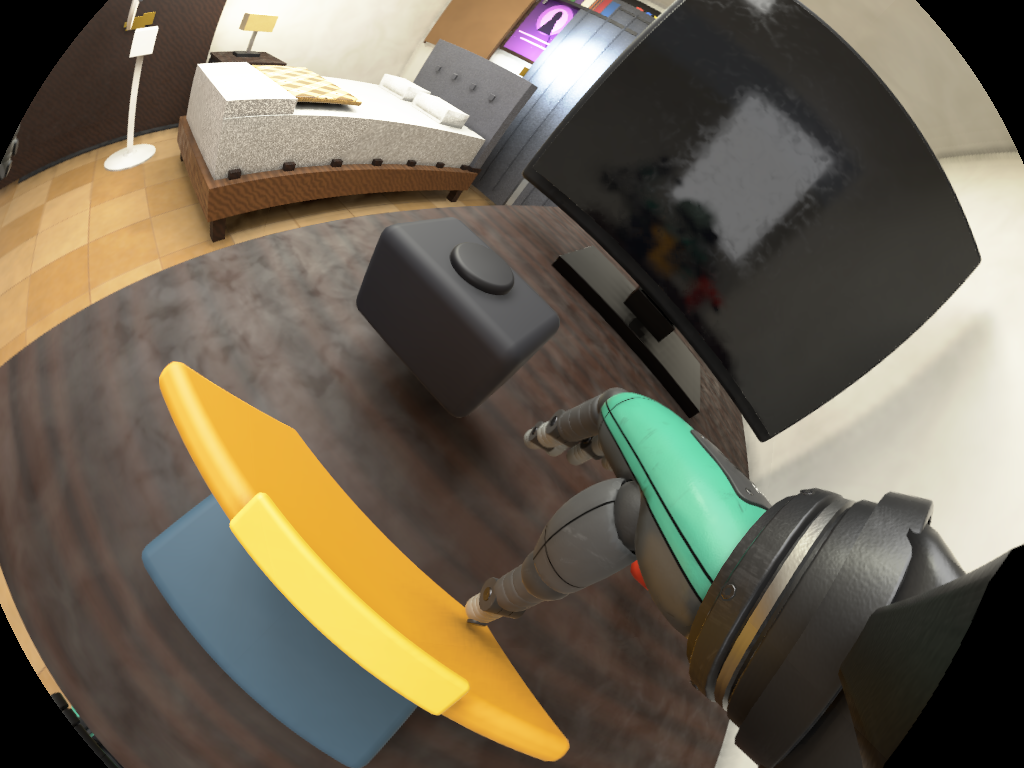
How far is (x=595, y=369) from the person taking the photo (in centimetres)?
52.4

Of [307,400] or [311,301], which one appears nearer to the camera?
[307,400]

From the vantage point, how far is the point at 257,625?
10.9 centimetres

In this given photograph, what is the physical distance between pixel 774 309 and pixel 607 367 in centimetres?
38.2

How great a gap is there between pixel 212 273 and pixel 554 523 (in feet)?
1.229

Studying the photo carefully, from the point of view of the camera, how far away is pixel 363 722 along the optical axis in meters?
0.105

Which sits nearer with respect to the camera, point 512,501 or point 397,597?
point 397,597

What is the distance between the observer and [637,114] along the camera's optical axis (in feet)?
1.544

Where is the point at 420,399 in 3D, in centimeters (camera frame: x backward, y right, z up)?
(-30.9, -8.6, -1.5)

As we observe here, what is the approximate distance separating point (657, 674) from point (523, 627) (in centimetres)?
20.9

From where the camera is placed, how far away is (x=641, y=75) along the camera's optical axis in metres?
0.420

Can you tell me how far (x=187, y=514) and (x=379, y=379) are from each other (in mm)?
204

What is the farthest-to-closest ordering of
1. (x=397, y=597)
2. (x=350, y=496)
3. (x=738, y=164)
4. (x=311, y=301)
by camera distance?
(x=738, y=164)
(x=311, y=301)
(x=350, y=496)
(x=397, y=597)

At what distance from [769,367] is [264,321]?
836 millimetres

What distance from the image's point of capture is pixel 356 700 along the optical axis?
4.44 inches

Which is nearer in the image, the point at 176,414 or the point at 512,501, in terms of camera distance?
the point at 176,414

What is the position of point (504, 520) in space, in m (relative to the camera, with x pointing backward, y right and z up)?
(-0.287, -0.007, -0.124)

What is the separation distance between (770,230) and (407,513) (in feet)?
2.367

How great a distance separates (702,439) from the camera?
9.7 centimetres

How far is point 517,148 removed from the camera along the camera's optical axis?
99.38 inches

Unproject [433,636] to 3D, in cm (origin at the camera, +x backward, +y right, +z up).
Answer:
(-9.0, -2.7, -8.6)

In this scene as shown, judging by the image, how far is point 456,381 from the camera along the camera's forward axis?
233 mm

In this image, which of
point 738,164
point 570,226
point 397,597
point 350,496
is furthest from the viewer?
point 570,226
